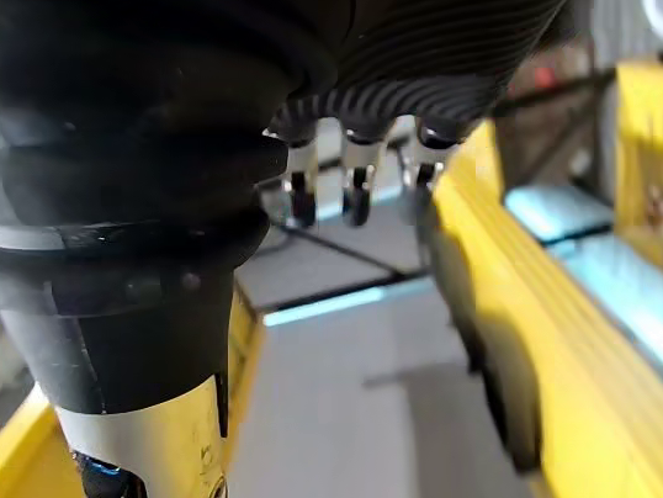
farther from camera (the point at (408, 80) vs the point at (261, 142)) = point at (408, 80)
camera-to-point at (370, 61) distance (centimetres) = 8.8
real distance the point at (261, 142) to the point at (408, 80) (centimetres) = 4.8
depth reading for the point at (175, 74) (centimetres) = 4.9
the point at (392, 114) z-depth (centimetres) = 11.4
